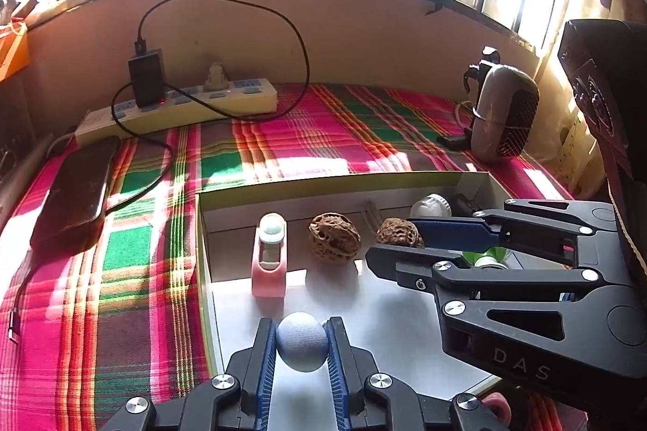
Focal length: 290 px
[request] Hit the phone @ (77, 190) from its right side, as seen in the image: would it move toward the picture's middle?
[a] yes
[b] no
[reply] [b] no
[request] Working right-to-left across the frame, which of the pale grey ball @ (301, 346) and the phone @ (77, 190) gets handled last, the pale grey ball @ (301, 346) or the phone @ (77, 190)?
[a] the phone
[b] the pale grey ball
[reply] [a] the phone
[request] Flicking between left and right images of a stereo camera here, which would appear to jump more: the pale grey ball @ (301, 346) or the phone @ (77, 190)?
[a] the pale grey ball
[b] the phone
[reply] [a] the pale grey ball
